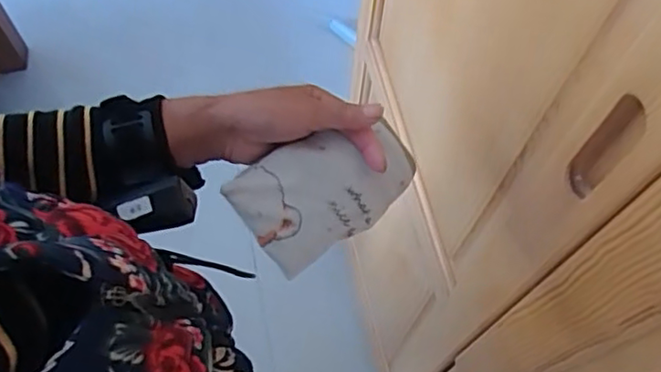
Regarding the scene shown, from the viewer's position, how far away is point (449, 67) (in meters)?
1.46

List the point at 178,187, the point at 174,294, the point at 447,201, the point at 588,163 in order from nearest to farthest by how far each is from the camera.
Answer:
the point at 174,294 → the point at 588,163 → the point at 178,187 → the point at 447,201

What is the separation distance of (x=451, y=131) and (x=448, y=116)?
3.7 centimetres

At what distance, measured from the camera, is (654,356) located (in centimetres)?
34.5

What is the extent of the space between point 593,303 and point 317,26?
1.49 meters

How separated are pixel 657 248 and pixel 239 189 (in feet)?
0.91

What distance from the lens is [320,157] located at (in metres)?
0.48

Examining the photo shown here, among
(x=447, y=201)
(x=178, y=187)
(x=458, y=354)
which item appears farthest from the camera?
(x=447, y=201)

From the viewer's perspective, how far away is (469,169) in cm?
143.9

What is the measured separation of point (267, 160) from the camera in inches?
18.48

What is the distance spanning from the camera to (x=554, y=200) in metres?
0.42

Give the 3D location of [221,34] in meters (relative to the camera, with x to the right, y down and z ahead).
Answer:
(-0.337, -0.470, 1.926)

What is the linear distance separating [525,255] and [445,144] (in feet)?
3.31

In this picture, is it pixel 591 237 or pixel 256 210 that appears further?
pixel 256 210

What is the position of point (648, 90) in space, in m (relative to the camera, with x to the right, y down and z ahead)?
(0.155, -0.047, 0.305)

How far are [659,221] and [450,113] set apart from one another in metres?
1.18

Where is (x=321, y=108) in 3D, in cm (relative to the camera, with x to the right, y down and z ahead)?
(-0.6, -5.7, 46.1)

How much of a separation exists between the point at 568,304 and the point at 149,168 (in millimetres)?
306

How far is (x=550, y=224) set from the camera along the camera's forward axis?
1.412ft

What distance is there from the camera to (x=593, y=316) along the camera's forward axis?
1.270 feet

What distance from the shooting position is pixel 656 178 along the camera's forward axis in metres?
0.31

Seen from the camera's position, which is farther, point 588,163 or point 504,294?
point 504,294

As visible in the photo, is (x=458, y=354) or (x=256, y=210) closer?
(x=256, y=210)
